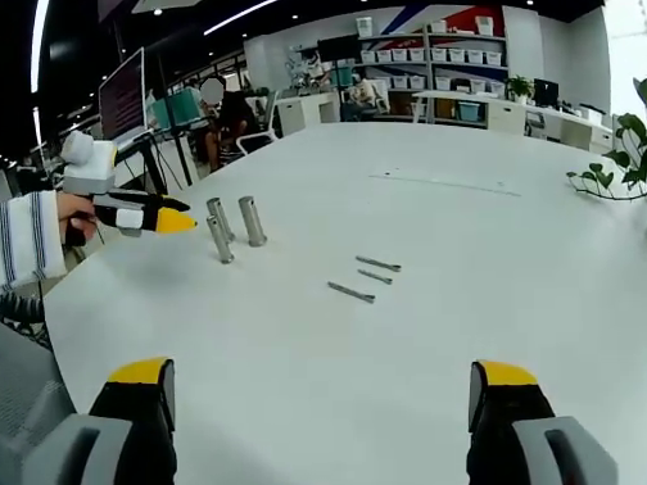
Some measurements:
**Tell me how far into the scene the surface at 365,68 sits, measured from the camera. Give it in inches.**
184.2

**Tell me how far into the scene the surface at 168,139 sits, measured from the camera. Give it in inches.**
70.0

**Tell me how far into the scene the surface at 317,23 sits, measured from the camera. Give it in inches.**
175.2

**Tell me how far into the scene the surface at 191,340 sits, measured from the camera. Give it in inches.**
8.8

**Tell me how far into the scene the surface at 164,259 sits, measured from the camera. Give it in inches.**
13.7

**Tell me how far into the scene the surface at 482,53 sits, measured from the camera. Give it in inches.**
128.7

